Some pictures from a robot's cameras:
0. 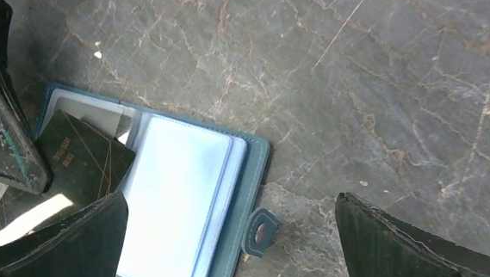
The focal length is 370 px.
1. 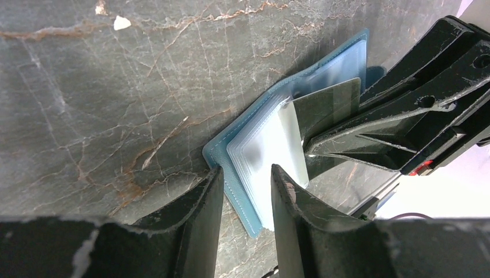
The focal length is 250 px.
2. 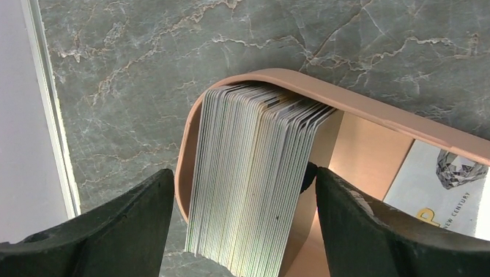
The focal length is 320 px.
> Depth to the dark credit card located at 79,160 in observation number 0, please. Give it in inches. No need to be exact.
Around 8 in.
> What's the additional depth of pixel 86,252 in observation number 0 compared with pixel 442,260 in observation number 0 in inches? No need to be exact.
Depth difference is 1 in.
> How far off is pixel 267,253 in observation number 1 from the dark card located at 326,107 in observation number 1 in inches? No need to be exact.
Around 6 in, point to point.
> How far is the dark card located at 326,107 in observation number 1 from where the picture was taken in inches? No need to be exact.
I'd estimate 7 in.
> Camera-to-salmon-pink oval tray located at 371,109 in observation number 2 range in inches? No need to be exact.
About 5 in.
